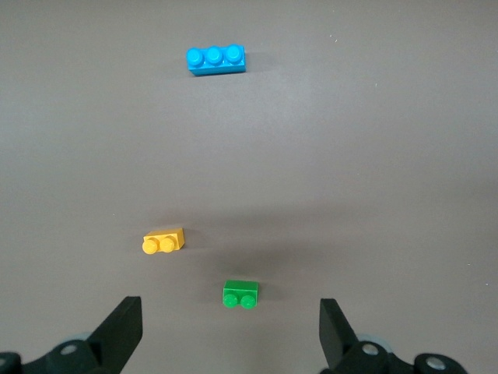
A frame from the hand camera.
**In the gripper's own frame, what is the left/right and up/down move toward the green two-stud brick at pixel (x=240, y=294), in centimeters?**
left: 1.0 centimetres; down: 15.8 centimetres

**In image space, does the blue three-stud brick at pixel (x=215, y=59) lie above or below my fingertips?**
above

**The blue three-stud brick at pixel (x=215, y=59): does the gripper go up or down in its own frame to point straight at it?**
up

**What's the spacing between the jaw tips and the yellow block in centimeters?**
38.7 centimetres

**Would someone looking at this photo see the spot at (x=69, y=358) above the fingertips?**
no

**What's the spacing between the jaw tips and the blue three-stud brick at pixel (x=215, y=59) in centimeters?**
42.0 centimetres

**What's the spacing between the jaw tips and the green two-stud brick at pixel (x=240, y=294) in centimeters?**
40.0 centimetres

